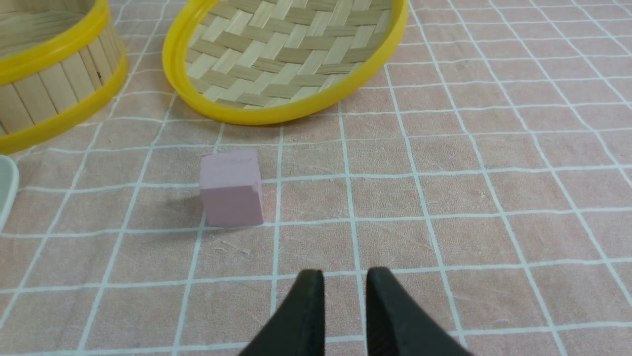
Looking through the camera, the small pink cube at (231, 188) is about 26.2 centimetres away.
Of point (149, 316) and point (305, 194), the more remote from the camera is point (305, 194).
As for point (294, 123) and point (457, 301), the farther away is point (294, 123).
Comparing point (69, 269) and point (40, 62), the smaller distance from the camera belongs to point (69, 269).
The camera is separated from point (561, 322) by 23.2 centimetres.
